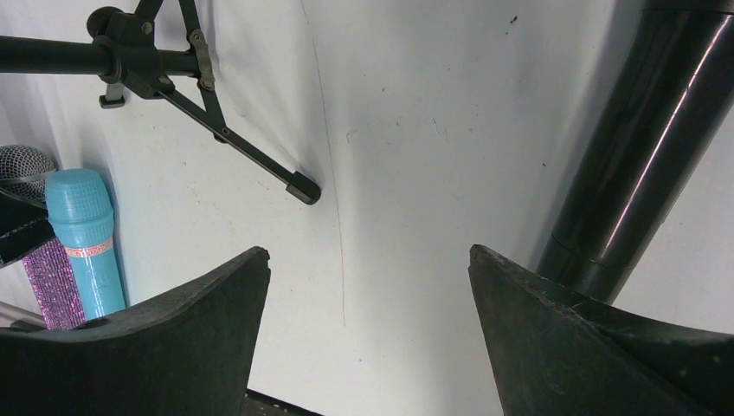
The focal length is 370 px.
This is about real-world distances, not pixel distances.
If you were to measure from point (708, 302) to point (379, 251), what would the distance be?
16.4 centimetres

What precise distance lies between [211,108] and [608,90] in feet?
0.688

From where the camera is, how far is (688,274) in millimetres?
169

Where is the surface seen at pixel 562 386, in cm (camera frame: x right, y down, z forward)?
(4.1, 3.7, 7.8)

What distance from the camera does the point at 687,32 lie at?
12.0 centimetres

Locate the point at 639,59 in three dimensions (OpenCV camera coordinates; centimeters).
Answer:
(9.8, -5.5, 13.4)

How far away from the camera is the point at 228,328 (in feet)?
0.341

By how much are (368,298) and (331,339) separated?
53 millimetres

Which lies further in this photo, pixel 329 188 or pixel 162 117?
pixel 162 117

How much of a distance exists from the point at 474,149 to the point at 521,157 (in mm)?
23

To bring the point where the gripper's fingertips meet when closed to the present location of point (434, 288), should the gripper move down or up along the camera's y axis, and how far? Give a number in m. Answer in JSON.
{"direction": "down", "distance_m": 0.031}

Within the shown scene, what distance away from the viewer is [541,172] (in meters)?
0.182

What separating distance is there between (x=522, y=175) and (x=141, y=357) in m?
0.174

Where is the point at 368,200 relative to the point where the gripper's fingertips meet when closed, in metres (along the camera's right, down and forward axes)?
(-0.001, -0.023, 0.078)

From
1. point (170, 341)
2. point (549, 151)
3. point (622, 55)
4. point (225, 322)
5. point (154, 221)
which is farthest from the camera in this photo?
point (154, 221)

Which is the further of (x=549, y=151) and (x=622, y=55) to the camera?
(x=549, y=151)

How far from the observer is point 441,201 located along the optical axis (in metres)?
0.208

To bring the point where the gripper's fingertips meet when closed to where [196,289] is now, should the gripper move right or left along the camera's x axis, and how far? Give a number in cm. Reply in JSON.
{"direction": "left", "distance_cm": 4.4}

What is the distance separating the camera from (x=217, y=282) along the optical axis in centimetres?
10.1

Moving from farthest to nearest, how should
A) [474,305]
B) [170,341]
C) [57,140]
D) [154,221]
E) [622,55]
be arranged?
[57,140] > [154,221] > [474,305] > [622,55] > [170,341]

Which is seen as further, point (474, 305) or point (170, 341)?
point (474, 305)

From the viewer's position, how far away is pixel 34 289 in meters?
0.366

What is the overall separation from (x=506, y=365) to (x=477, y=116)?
12.2cm

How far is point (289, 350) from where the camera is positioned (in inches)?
11.74

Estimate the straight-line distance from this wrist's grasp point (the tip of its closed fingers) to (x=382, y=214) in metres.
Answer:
0.078

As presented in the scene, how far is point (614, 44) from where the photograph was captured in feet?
0.510

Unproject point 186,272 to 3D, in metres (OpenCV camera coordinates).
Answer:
(-0.161, 0.055, 0.324)
